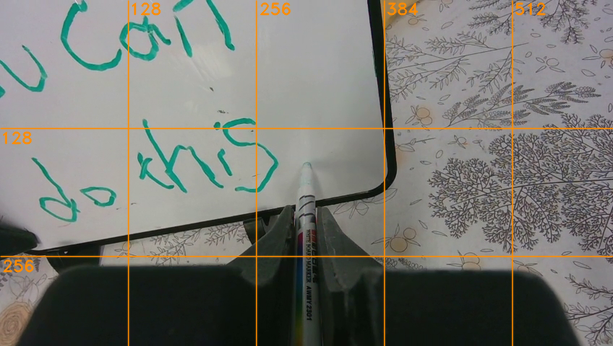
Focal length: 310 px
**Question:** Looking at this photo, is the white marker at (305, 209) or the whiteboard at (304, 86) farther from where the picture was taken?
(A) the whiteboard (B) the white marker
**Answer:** (A)

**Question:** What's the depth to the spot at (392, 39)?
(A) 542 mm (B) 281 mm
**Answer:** (B)

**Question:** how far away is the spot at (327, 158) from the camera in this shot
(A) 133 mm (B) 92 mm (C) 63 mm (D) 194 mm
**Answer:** (D)

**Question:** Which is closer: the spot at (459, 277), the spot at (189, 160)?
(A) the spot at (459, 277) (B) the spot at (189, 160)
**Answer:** (A)

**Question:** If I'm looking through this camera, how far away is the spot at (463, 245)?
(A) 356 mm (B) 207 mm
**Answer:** (B)

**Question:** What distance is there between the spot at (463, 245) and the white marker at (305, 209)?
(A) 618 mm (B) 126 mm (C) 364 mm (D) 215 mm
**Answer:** (B)

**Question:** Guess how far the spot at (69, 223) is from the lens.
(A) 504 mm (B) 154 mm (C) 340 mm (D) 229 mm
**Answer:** (D)

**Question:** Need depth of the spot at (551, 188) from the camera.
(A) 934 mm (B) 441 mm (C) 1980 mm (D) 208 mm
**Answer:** (D)

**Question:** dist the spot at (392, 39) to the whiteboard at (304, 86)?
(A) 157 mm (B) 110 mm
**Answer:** (A)

